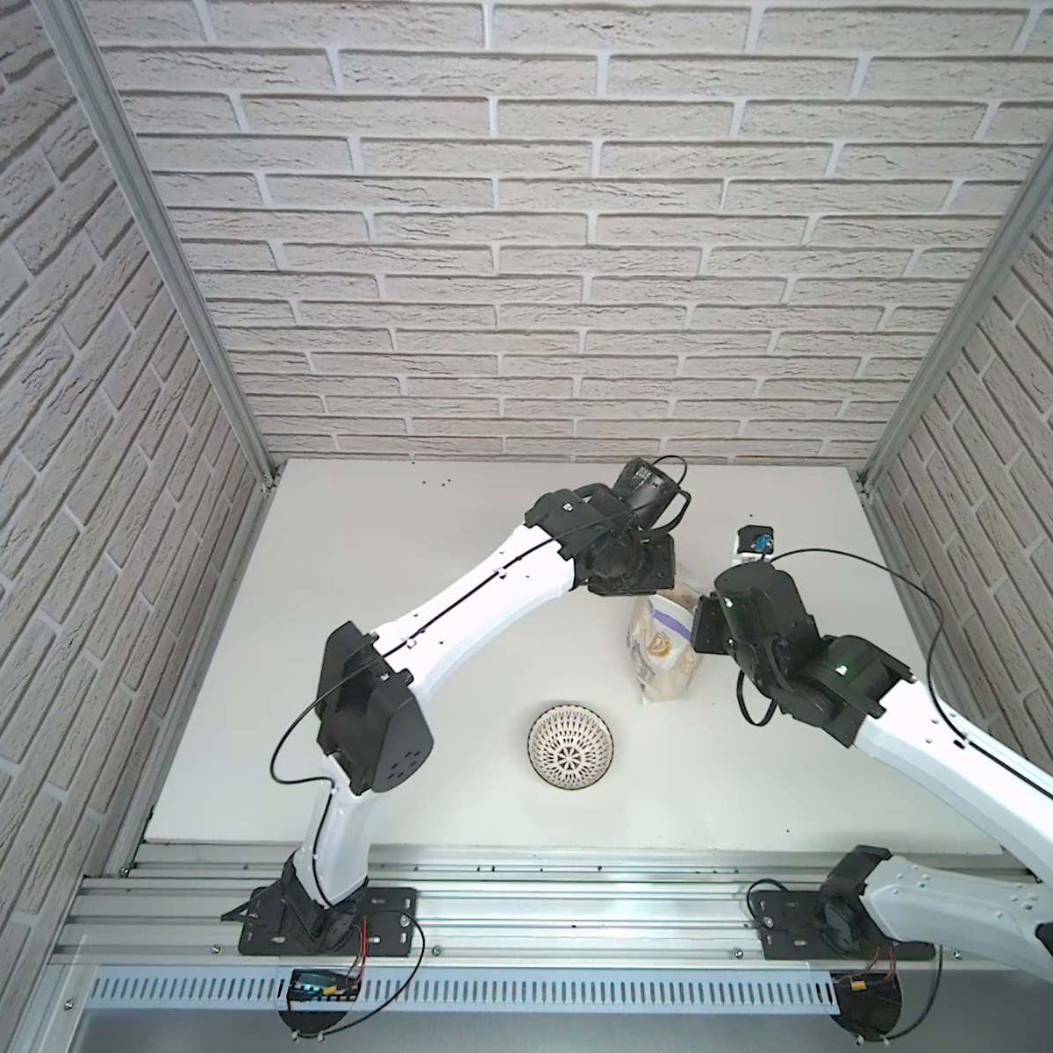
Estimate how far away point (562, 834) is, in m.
0.818
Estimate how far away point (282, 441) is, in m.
1.215
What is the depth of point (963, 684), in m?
1.001
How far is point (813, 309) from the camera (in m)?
1.002
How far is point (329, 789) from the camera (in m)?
0.552
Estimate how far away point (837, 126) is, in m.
0.803
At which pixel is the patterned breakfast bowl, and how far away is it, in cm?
(570, 746), 87.9 cm
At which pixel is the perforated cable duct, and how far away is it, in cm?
(261, 990), 71.2 cm
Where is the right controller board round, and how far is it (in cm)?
(870, 1003), 70.3 cm
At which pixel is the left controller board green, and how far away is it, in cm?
(308, 985), 73.3 cm
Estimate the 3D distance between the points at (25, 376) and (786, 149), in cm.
93.6
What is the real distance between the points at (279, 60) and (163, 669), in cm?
82.3
